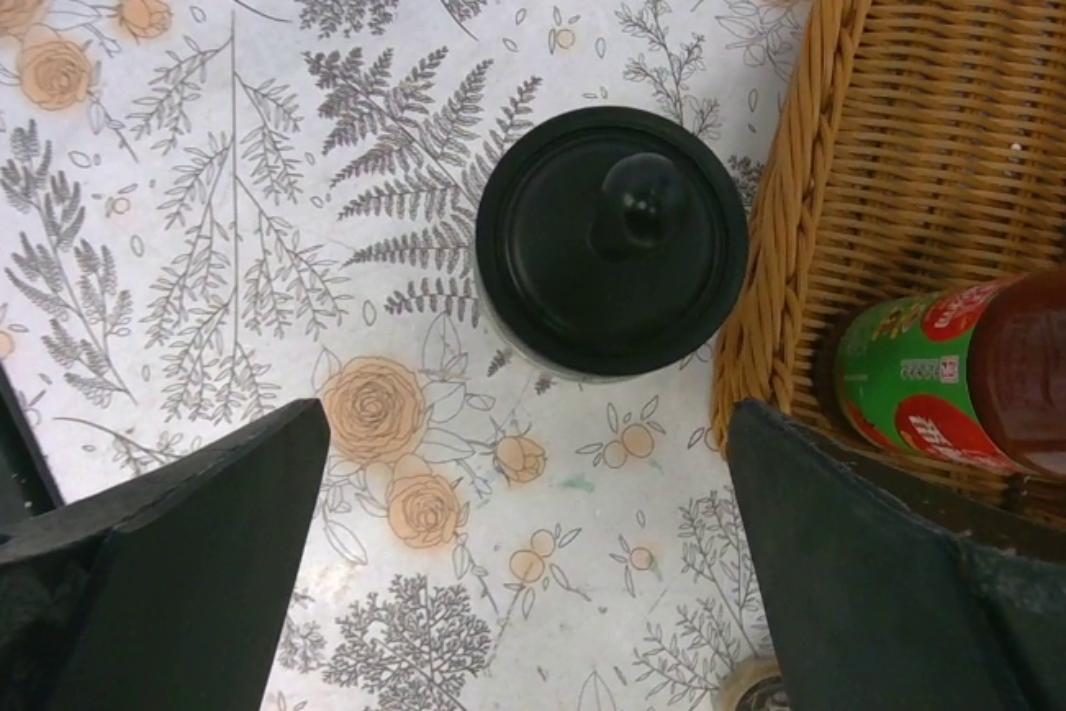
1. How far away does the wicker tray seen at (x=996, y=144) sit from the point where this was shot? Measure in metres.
0.270 m
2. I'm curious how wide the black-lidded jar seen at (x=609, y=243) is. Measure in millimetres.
60 mm
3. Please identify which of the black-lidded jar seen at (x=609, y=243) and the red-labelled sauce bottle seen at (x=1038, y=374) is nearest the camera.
the black-lidded jar
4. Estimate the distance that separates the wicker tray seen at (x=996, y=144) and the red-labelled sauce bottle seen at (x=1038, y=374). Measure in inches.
6.0 in
